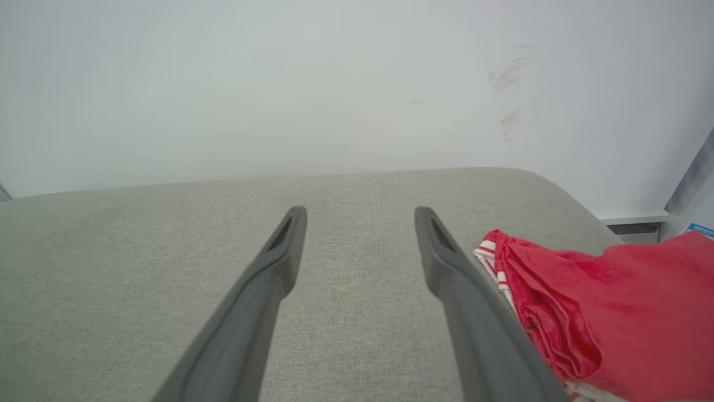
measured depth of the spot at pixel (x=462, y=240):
30.4 cm
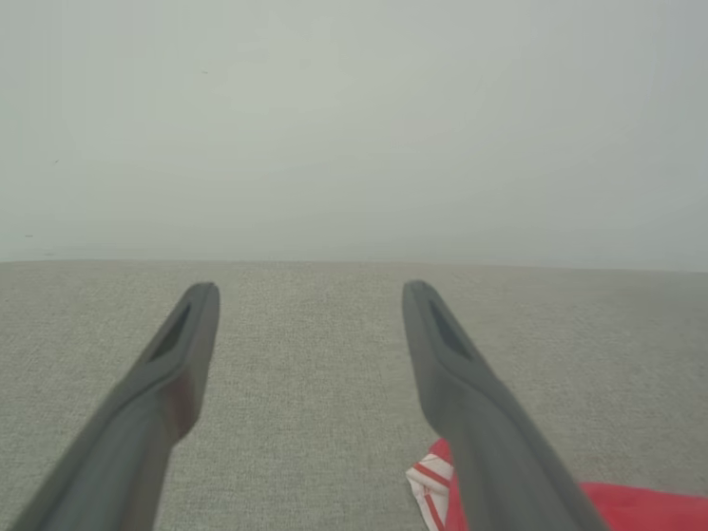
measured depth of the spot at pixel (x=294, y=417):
28.6 cm
